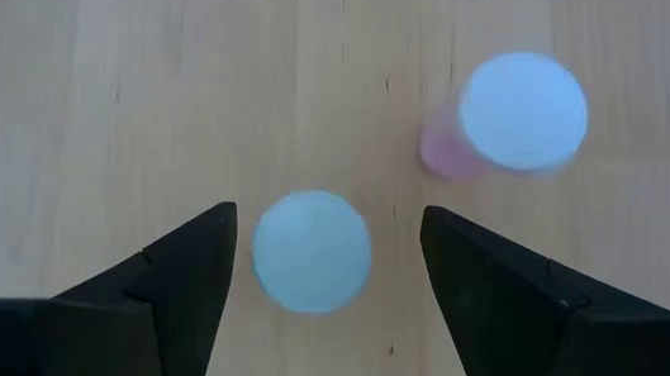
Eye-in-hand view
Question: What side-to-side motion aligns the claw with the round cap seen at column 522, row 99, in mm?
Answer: Right 38 mm.

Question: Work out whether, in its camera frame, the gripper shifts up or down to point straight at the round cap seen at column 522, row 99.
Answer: Up.

